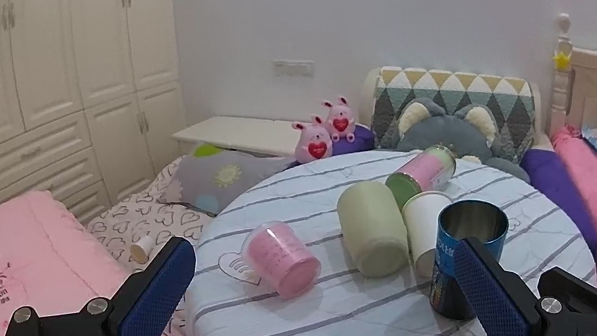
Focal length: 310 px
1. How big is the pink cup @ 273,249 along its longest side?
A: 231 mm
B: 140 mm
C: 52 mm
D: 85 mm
D
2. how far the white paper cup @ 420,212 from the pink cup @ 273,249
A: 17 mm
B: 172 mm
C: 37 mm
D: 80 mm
B
